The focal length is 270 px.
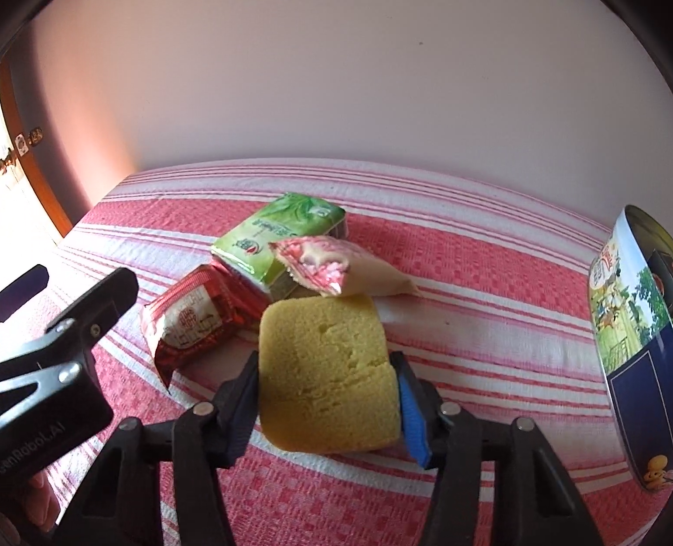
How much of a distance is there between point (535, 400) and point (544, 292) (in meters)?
0.084

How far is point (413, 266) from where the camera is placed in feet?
0.552

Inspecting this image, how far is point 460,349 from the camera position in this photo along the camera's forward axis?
0.127 m

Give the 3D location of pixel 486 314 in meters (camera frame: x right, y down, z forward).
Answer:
(0.090, 0.024, 0.140)

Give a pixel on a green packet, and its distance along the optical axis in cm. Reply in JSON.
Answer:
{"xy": [281, 236], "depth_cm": 14.7}

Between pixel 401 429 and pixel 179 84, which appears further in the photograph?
pixel 179 84

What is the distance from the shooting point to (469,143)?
231 millimetres

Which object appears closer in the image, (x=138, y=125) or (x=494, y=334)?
(x=494, y=334)

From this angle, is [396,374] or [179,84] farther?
[179,84]

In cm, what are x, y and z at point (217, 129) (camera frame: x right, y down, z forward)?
(-15.5, -19.5, 29.5)

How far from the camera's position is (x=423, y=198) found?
8.77 inches

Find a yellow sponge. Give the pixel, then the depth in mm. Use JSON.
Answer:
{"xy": [329, 371], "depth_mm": 98}

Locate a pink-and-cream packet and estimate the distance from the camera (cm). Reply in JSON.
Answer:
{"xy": [333, 266], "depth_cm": 10.9}

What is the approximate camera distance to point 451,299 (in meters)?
0.149

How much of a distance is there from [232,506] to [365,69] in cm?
34.0

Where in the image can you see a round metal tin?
[630, 340]

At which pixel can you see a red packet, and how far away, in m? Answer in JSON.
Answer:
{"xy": [193, 323], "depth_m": 0.114}

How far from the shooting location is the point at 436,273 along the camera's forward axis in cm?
16.3

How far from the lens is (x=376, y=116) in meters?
0.244

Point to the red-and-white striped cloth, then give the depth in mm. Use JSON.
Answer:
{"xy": [464, 271], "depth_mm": 164}

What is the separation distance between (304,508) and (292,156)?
1.098ft

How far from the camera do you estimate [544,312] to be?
0.137m

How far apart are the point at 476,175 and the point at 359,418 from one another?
275mm
